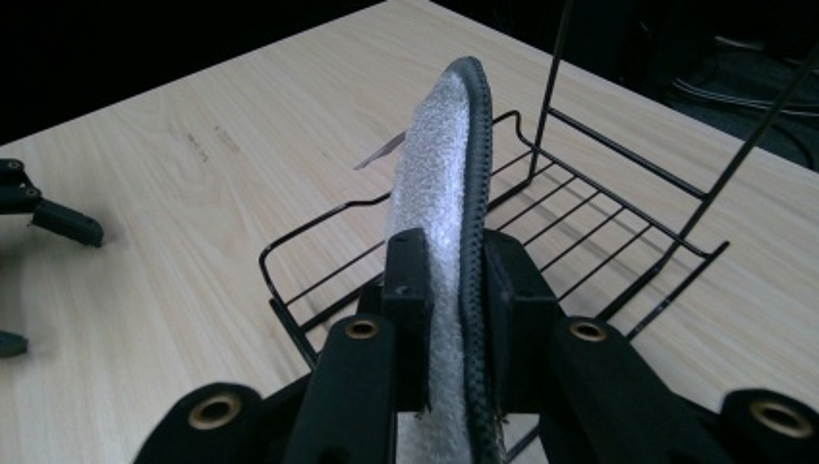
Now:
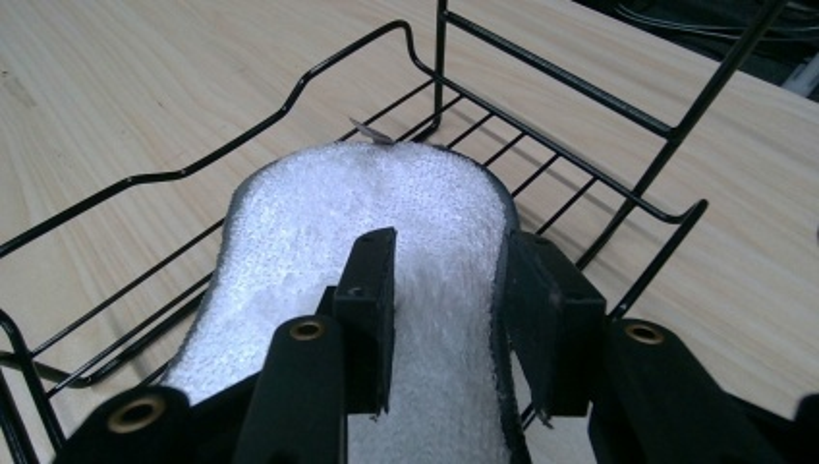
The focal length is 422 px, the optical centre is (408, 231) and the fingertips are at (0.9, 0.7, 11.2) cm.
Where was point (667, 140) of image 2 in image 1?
[702, 201]
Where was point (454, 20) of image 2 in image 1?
[554, 113]
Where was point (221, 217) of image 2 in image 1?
[380, 240]
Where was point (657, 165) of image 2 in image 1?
[695, 218]
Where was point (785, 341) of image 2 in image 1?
[797, 353]
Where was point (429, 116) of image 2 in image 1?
[526, 178]
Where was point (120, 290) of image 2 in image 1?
[314, 285]
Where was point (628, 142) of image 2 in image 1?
[676, 202]
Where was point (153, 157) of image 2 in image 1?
[323, 191]
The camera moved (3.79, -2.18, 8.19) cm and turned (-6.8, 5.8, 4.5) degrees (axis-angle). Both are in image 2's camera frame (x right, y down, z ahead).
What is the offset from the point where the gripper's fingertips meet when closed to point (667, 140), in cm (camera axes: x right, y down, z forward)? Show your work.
Match in image 1: (702, 201)
Lens distortion: small, but the shift is too small to rely on once the turn is undone
Depth ≈ 13.8 cm
Right of the camera = (x - centre x) × depth / focal length = (667 - 408) × 13.8 / 422 = 8.5 cm
Down from the camera = (y - centre y) × depth / focal length = (140 - 231) × 13.8 / 422 = -3.0 cm
From the fingertips = (right, down, depth) - fingertips = (8.5, -3.0, 13.8) - (0.9, 0.7, 11.2) = (7.6, -3.7, 2.6) cm
Would closing now pinch that exact spot? no
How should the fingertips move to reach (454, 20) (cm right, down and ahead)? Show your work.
Match in image 1: (554, 113)
Lens distortion: small
Without the rotation = (554, 113) rotated by (6.8, -5.8, -4.5) degrees = (501, 51)
Shift in x = 501 - 454 = 47 px
Pixels from centre = 501 - 408 = 93 px
Depth = (focal length × move right - pixels from centre × move ahead) / shift = (422 × 3.79 - 93 × 8.19) / 47 = (1599.38 - 761.67) / 47 = 837.71 / 47 = 17.8 cm
Right of the camera = (x - centre x) × depth / focal length = (454 - 408) × 17.8 / 422 = 1.9 cm
Down from the camera = (y - centre y) × depth / focal length = (20 - 231) × 17.8 / 422 = -8.9 cm
From the fingertips = (right, down, depth) - fingertips = (1.9, -8.9, 17.8) - (0.9, 0.7, 11.2) = (1.0, -9.6, 6.6) cm
Would closing now pinch that exact spot? no
